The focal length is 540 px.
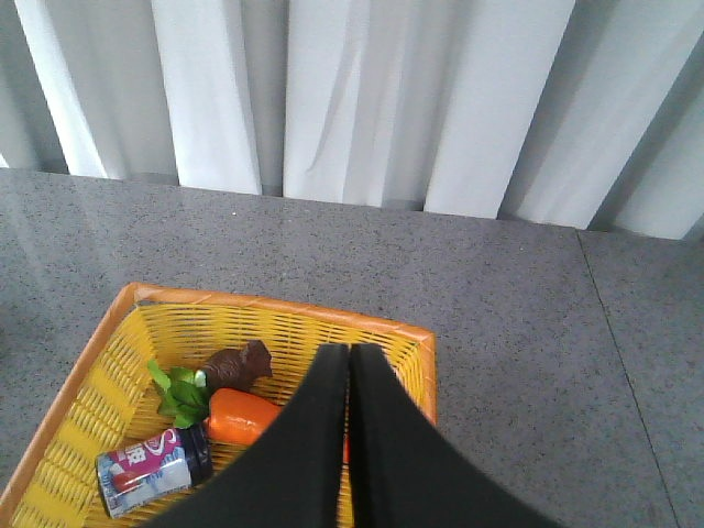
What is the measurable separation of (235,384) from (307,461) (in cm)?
41.0

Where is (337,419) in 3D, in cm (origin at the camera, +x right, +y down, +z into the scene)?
(-0.2, 2.6, 8.3)

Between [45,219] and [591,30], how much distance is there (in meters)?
0.621

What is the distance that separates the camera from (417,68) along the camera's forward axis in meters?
0.581

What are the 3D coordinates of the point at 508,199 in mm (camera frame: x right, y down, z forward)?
(209, -67, 708)

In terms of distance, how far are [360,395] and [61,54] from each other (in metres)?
0.590

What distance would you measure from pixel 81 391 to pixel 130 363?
0.176 feet

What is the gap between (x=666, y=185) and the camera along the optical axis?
670 millimetres

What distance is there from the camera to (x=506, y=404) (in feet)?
1.742

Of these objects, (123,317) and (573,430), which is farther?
(573,430)

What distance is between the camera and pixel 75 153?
65.8cm

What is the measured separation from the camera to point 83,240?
616mm

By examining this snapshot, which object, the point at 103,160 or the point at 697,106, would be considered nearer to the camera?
the point at 697,106

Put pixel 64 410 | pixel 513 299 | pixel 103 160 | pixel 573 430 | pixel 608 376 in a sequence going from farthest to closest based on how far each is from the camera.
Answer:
1. pixel 103 160
2. pixel 513 299
3. pixel 608 376
4. pixel 573 430
5. pixel 64 410

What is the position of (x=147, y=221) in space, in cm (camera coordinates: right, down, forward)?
(-23.8, -3.5, 64.6)

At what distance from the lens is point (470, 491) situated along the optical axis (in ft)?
0.200

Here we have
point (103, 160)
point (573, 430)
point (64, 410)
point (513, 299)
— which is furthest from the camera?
point (103, 160)

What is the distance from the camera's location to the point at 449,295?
615 millimetres

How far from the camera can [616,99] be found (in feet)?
1.856

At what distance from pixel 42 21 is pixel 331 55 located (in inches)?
11.07

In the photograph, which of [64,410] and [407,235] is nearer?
[64,410]

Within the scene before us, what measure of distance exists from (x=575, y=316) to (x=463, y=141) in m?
0.234

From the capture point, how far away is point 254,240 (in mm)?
641
